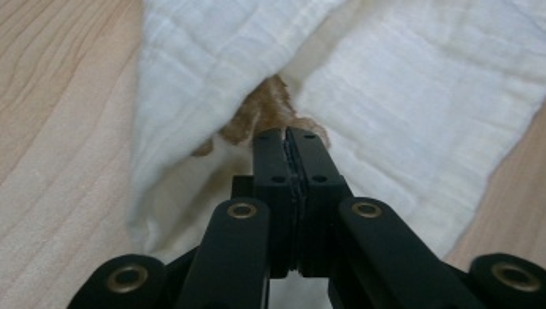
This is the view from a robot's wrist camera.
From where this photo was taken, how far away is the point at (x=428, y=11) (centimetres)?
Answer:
16.1 centimetres.
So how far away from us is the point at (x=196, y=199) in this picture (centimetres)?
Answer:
9.8 centimetres.
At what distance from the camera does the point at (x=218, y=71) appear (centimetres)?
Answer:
10.7 centimetres.
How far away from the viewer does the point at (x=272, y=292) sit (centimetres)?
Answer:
10.7 centimetres.
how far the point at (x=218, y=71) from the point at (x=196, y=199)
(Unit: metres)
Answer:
0.040 metres.
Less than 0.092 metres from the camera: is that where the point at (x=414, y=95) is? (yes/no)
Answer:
No.
